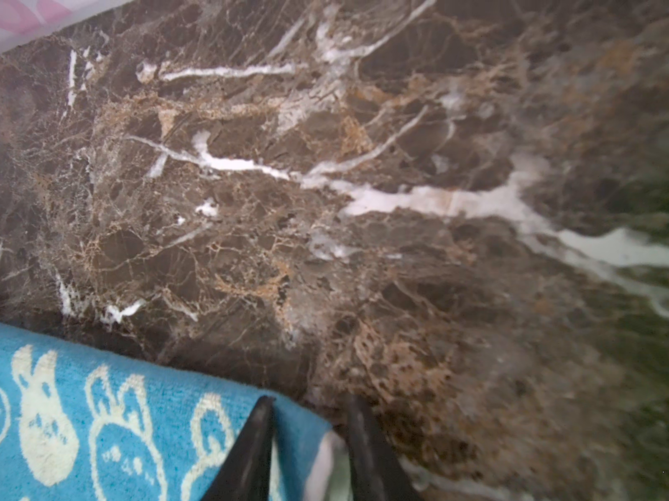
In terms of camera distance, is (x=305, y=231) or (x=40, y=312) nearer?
(x=305, y=231)

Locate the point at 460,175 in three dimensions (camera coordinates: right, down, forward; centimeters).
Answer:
(4.1, -2.4, 9.8)

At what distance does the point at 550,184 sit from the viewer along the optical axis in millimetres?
91

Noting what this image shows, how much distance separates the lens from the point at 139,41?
15.4 cm

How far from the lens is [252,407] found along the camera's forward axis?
0.093 meters

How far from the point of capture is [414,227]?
10.1 centimetres

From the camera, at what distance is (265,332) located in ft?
0.367

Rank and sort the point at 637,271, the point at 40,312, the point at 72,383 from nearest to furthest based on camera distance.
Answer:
the point at 637,271
the point at 72,383
the point at 40,312

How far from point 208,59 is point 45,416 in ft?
0.617

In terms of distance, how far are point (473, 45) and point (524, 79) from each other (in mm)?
20

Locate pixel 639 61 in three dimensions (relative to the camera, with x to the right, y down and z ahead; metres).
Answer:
(0.086, -0.051, 0.089)

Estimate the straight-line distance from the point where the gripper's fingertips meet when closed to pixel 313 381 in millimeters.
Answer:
12

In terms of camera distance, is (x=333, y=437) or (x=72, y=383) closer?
(x=333, y=437)

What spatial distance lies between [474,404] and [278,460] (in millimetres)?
63

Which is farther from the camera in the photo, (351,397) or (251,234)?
(251,234)

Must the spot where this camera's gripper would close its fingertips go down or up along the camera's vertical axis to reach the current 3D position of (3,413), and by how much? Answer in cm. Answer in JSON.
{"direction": "down", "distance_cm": 3.6}

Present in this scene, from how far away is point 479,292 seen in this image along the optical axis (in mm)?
93

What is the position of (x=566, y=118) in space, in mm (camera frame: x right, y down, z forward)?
(70, -38, 92)

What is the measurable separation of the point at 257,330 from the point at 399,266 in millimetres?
61

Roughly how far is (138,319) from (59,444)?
2.76 inches

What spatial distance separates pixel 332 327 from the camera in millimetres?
105

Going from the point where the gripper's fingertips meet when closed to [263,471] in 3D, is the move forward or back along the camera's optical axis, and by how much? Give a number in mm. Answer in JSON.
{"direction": "back", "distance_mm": 26}

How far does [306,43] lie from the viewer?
0.121m

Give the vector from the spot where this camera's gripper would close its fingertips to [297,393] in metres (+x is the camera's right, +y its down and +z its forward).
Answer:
(-0.004, 0.000, 0.012)

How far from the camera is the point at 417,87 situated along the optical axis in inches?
4.16

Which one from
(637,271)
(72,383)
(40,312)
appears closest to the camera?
(637,271)

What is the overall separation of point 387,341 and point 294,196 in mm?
63
